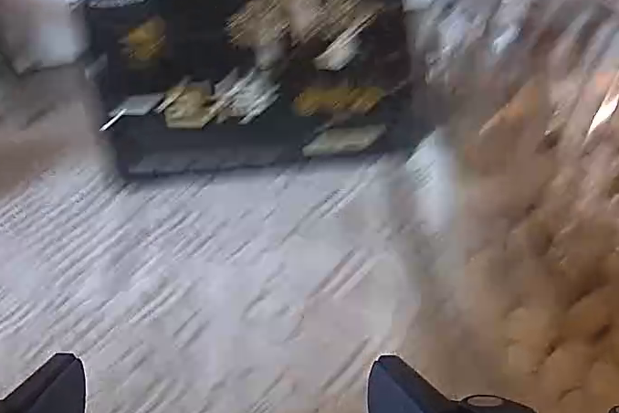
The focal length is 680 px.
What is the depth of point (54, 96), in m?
1.632
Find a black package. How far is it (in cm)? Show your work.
Pixel: (264, 61)
Endpoints: (91, 80), (408, 47)
Apparent span = sqrt((408 - 91)^2 + (80 - 47)^2) = 319 px
Actual span: about 23.3 cm
Depth = focal length * actual span / apparent span = 680 * 23.3 / 319 = 49.7 cm
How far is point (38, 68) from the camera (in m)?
1.777
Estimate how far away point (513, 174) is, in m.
0.294
